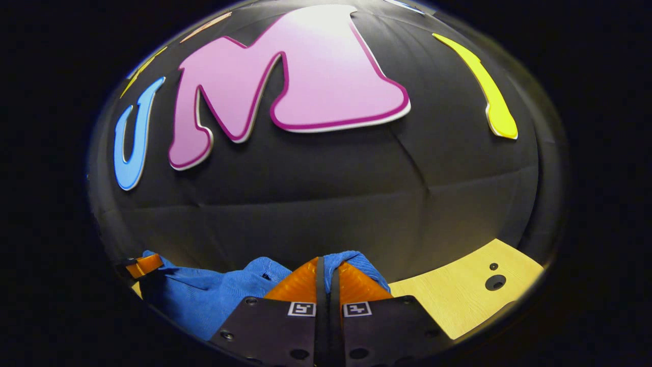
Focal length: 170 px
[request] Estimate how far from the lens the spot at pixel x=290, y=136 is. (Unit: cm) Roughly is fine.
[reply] 16 centimeters.
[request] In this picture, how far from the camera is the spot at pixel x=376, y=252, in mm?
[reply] 200 millimeters.
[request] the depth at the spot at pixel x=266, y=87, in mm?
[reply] 139 millimeters.
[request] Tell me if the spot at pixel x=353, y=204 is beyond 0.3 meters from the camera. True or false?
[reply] False.
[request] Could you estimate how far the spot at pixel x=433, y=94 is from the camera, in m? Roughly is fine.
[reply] 0.13 meters.
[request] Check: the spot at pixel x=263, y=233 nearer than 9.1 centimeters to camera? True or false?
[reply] False.
